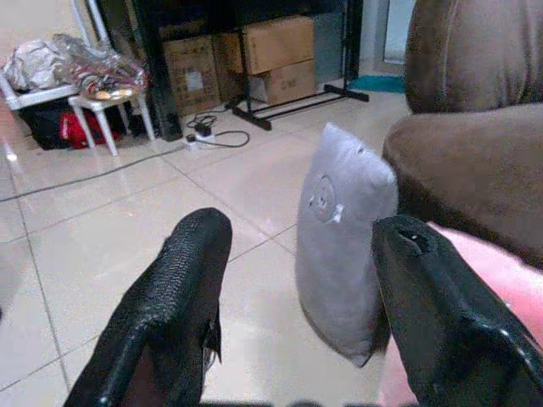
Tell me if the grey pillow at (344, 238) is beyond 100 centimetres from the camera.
No.
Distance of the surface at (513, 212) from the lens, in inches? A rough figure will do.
About 16 inches.
